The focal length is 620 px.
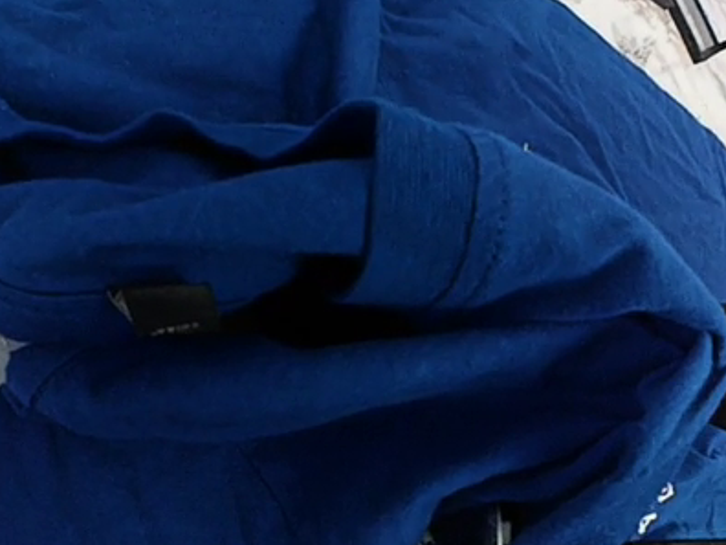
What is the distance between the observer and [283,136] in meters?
0.12

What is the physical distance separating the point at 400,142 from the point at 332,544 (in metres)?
0.09

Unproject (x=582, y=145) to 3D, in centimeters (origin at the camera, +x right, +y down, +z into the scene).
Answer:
(11.1, -6.5, 29.7)

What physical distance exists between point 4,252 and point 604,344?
107 mm

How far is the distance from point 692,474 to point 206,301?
28.9cm

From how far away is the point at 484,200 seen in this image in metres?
0.09

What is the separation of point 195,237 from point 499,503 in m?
0.08

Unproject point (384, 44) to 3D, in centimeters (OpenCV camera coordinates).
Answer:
(0.8, -8.6, 22.5)

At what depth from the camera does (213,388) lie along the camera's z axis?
11.1 centimetres

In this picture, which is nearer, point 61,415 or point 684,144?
point 61,415

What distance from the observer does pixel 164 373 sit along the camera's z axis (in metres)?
0.11

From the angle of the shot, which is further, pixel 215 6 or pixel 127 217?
pixel 215 6

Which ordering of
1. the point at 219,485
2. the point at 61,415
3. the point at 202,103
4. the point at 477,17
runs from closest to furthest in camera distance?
the point at 61,415, the point at 219,485, the point at 202,103, the point at 477,17

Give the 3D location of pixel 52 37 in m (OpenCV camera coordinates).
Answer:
(-0.084, -0.064, 0.146)

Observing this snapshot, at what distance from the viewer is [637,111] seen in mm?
347

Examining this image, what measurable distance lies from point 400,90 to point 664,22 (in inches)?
13.54

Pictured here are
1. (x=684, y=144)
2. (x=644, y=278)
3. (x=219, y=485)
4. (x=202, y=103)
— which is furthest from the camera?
(x=684, y=144)

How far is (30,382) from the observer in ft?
0.38

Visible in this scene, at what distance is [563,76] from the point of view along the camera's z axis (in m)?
0.30

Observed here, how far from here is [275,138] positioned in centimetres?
12.3

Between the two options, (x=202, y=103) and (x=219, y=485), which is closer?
(x=219, y=485)

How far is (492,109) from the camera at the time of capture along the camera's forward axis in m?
0.26
